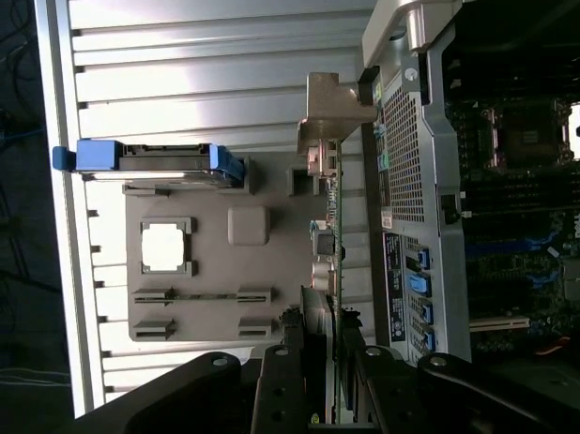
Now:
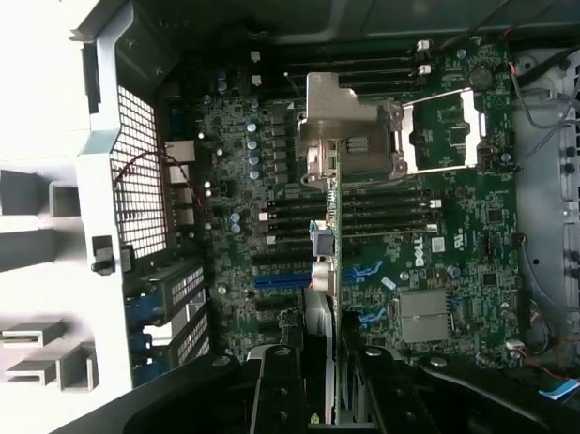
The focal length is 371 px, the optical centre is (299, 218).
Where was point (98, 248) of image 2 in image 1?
[444, 204]
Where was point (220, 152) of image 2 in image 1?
hidden
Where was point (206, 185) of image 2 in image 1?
hidden
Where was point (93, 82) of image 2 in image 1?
[424, 82]
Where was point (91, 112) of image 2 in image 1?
[423, 104]
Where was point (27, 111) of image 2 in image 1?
[245, 106]
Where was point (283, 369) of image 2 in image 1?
on the gripper
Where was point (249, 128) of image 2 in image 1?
hidden
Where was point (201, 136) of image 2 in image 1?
hidden
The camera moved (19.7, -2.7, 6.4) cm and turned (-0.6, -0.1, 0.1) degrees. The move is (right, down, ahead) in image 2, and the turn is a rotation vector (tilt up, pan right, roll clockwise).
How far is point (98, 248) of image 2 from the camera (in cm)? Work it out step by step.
In image 1: (444, 204)
Lens distortion: small
Corrected for the turn = (444, 204) rotated by (0.6, 0.1, -0.1) degrees = (445, 200)
Shift in x = 445 - 98 = 347 px
Pixels from centre = 445 - 299 = 146 px
Depth = (focal length × move right - pixels from centre × move ahead) / shift = (371 × 19.7 - 146 × 6.4) / 347 = (7308.7 - 934.4) / 347 = 6374.3 / 347 = 18.4 cm
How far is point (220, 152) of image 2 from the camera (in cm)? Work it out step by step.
In image 1: hidden, so can't triangulate
Depth ≈ 31.7 cm
